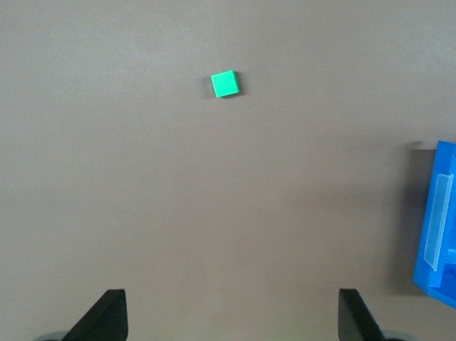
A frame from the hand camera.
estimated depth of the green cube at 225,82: 54.8 centimetres
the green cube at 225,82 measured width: 3.9 centimetres
